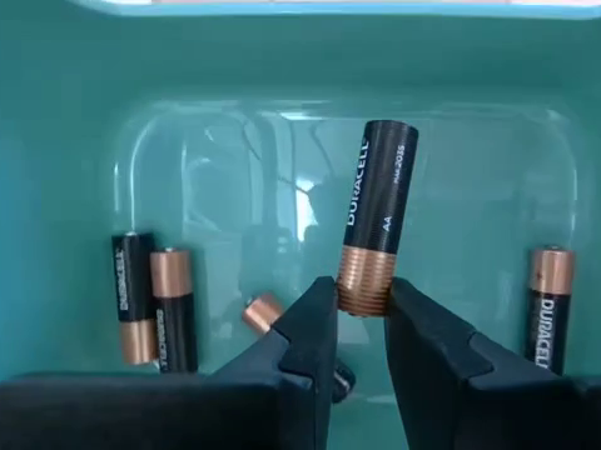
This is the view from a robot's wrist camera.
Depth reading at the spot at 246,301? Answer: Its depth is about 15.6 cm.
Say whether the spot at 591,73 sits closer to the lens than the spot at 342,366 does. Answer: yes
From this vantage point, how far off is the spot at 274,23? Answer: I'd say 10.3 cm.
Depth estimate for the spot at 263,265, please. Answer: 15.5 cm from the camera.
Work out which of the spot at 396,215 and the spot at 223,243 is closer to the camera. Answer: The closer one is the spot at 396,215.
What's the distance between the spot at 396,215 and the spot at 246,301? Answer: Somewhere around 8.0 cm.
